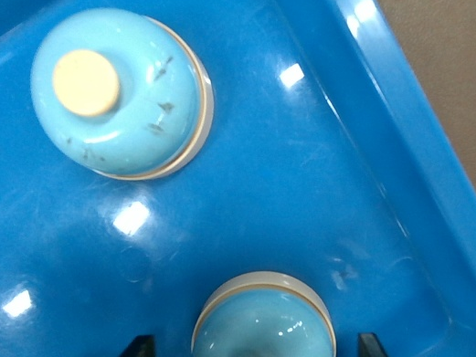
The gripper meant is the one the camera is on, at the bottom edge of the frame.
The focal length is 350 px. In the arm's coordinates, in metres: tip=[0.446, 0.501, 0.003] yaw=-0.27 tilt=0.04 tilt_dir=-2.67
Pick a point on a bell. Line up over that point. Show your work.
Bell: pixel (262, 349)
Going straight down, the gripper lands at: (256, 340)
Error right in the image ~ 0.005 m
Error up in the image ~ 0.013 m (measured in the arm's xy plane; from this camera angle, the point appears below the landing spot)
Image right, in the arm's axes = (cos(yaw), sin(yaw)) = (cos(-0.27), sin(-0.27)) = (0.964, -0.267)
Image up, in the arm's axes = (-sin(yaw), cos(yaw)) = (0.267, 0.964)
Move = error right * image right + error up * image up = 0.005 * (0.964, -0.267) + 0.013 * (0.267, 0.964) = (0.008, 0.011) m
New position = tip + move = (0.446, 0.501) + (0.008, 0.011) = (0.454, 0.512) m
Distance to move = sqrt(0.008**2 + 0.011**2) = 0.014 m
Lined up before the move (within 0.02 m)? 0.014 < 0.02, so yes
